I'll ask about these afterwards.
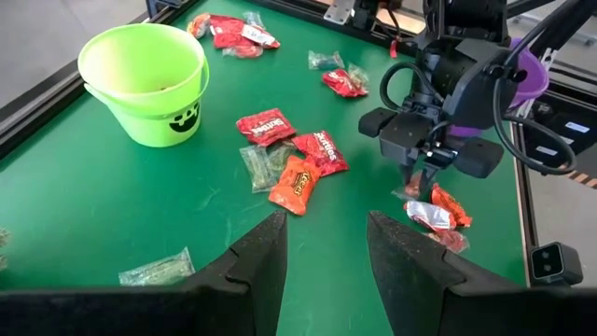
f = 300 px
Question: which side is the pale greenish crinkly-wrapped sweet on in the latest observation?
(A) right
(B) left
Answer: (B) left

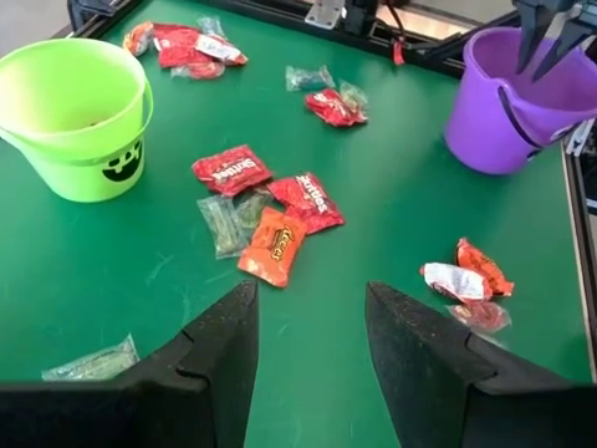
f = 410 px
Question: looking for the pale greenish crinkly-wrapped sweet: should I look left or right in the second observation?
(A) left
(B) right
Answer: (A) left

